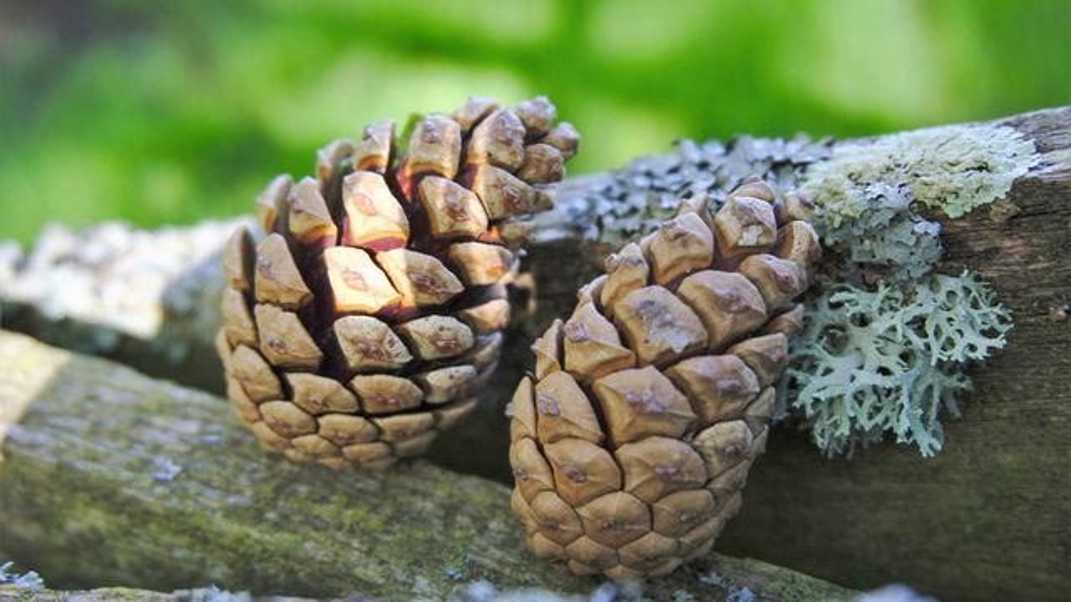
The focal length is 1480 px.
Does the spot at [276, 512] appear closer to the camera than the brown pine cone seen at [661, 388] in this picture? No.
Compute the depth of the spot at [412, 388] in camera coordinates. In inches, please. About 7.4 in.
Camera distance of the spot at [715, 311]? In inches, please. About 6.6 in.
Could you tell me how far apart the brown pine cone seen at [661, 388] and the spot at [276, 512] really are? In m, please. About 0.061 m.
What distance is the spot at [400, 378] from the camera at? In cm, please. About 18.7 cm.
